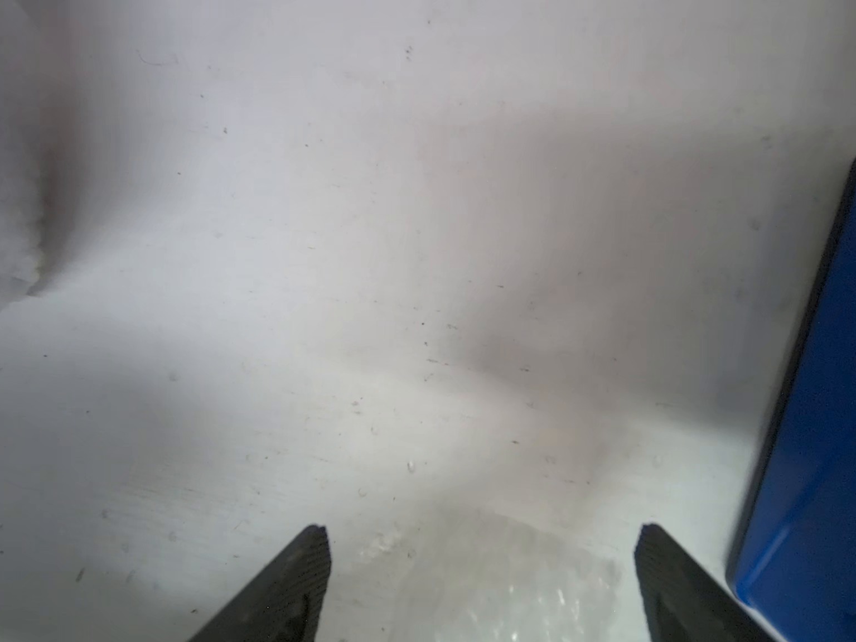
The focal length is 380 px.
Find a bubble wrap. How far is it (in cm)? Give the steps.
Pixel: (506, 601)
Endpoints: (401, 590), (614, 590)
Size in pixels = 614 - 401 = 213 px
Real size ≈ 8.6 cm
Depth = focal length × real size / size in pixels = 380 × 8.6 / 213 = 15.3 cm
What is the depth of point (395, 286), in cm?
15.3
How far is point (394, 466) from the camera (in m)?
0.156
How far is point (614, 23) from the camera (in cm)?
13.9
